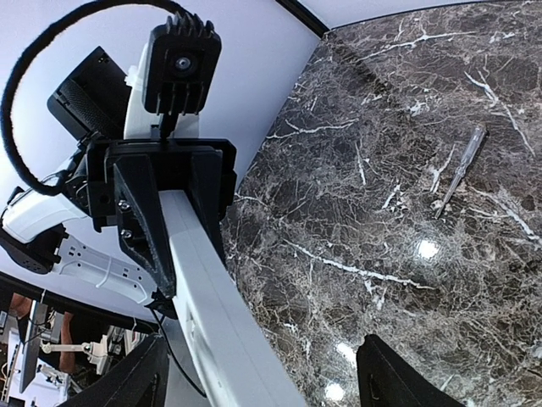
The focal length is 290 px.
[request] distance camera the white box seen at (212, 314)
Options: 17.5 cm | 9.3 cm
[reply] 9.3 cm
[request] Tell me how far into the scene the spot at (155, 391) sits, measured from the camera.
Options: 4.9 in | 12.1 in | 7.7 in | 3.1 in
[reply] 3.1 in
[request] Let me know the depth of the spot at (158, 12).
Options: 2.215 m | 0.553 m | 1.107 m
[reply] 0.553 m
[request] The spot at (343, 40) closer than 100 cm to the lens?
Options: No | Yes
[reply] Yes
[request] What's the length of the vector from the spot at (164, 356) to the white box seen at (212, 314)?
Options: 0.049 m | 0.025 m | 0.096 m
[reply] 0.025 m
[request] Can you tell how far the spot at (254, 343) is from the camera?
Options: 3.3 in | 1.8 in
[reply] 3.3 in
